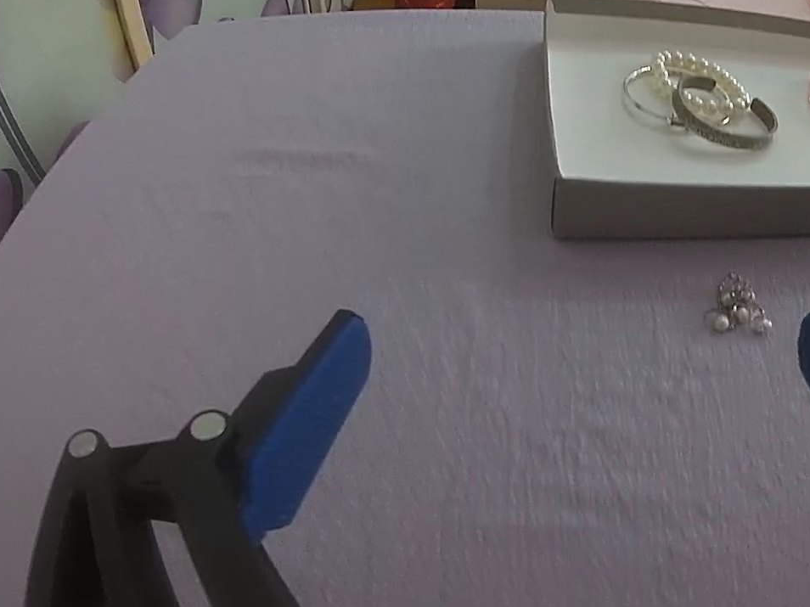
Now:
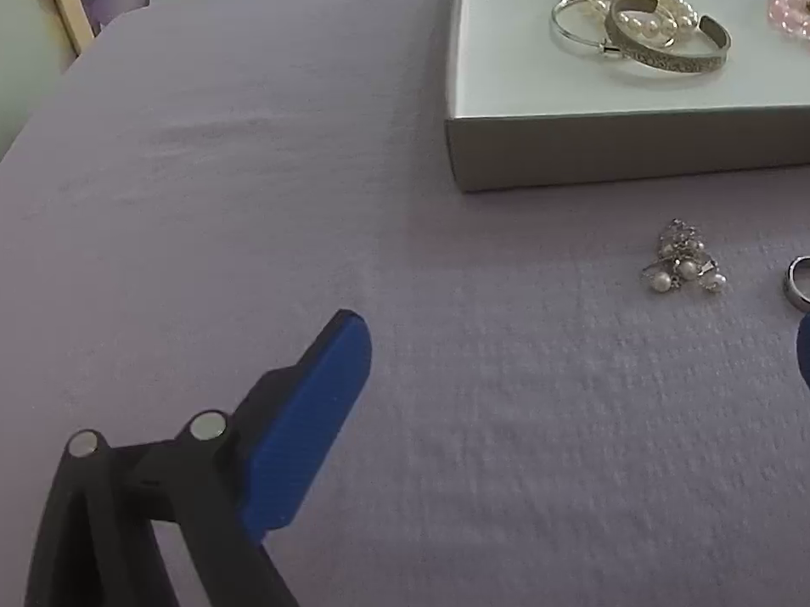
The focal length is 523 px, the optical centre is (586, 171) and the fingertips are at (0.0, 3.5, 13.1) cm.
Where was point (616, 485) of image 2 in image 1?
[684, 480]
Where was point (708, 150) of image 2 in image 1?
[761, 219]
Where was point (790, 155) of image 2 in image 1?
out of view
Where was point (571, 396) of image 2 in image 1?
[649, 410]
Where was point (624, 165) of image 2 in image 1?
[693, 226]
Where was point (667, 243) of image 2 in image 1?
[725, 292]
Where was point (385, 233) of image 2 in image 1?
[491, 268]
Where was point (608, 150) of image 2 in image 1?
[683, 214]
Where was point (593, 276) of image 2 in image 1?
[666, 315]
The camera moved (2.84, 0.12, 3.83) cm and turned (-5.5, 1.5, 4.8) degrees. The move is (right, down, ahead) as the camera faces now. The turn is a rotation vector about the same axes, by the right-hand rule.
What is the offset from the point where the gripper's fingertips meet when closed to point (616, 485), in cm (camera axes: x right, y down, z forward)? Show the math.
Match in image 1: (684, 480)
Lens distortion: too large to triangulate
Depth: about 12.0 cm
Right of the camera: about 0.8 cm
Down from the camera: about 8.3 cm
From the fingertips = (right, down, depth) - fingertips = (0.8, 8.3, 12.0) - (0.0, 3.5, 13.1) = (0.8, 4.8, -1.1) cm
Between the fingers? no
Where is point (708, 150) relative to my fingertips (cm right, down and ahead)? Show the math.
Match in image 1: (761, 219)
Lens distortion: too large to triangulate
Depth: about 19.3 cm
Right of the camera = (x - centre x) * depth / focal length = (708 - 586) * 19.3 / 523 = 4.5 cm
Down from the camera = (y - centre y) * depth / focal length = (150 - 171) * 19.3 / 523 = -0.8 cm
From the fingertips = (right, down, depth) - fingertips = (4.5, -0.8, 19.3) - (0.0, 3.5, 13.1) = (4.5, -4.3, 6.2) cm
Between the fingers? no
